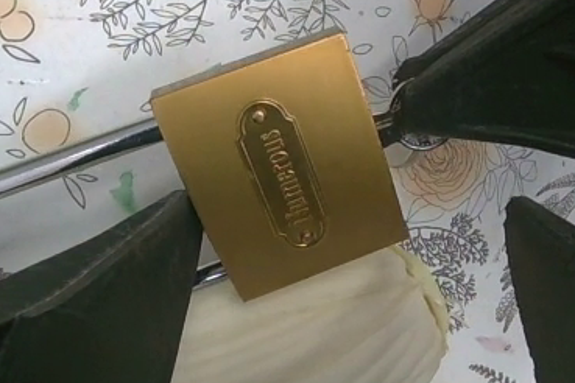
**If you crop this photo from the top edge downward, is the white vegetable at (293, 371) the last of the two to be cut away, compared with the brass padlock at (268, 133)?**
yes

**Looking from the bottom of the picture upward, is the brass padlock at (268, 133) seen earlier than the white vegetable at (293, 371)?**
no

